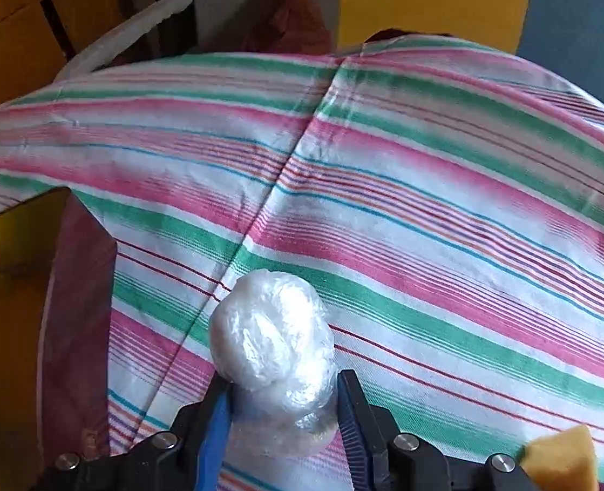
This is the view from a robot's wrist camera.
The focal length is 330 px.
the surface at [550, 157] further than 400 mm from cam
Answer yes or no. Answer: no
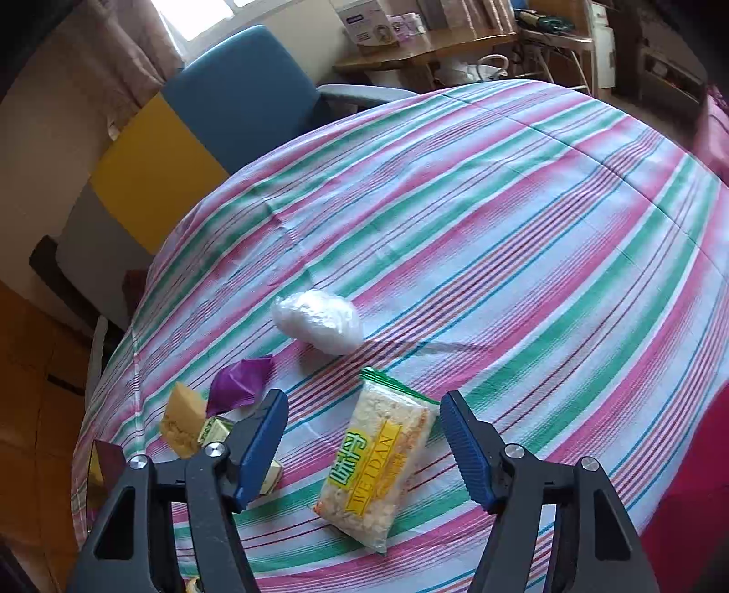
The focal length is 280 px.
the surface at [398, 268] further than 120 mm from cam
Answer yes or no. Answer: yes
